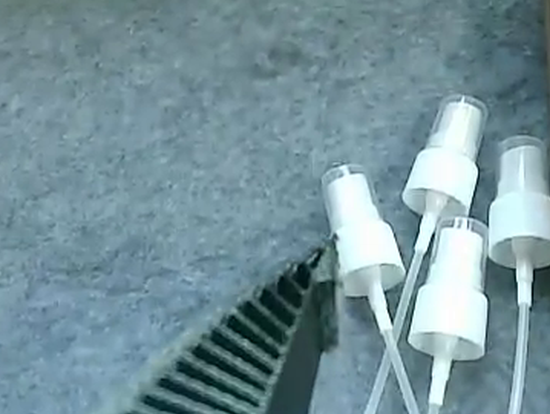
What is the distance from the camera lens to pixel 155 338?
24.4cm

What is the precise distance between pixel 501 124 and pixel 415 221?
5.0 centimetres

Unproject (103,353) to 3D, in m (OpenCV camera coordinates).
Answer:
(-0.057, 0.049, 0.246)

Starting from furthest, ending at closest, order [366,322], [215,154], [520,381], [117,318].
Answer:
[215,154]
[117,318]
[366,322]
[520,381]

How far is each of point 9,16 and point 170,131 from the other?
0.385 feet

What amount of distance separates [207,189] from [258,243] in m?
0.032

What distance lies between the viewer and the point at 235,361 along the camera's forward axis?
10.4 centimetres

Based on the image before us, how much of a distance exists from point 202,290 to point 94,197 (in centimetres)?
6.3

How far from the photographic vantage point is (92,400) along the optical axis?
0.240 metres

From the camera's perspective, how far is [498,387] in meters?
0.207

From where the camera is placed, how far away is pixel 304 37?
0.289 metres

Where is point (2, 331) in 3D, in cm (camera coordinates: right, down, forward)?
(-9.5, 4.3, 26.0)

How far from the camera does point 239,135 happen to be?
0.274m

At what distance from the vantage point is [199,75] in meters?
0.294

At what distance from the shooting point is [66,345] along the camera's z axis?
0.251 metres

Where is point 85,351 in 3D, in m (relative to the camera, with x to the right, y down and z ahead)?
(-0.064, 0.049, 0.249)

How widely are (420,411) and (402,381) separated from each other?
0.034ft

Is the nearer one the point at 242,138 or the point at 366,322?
the point at 366,322

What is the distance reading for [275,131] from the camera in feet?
0.889

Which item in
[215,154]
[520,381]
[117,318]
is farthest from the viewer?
[215,154]

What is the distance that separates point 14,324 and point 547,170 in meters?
0.192

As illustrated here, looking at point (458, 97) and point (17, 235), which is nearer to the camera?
point (458, 97)
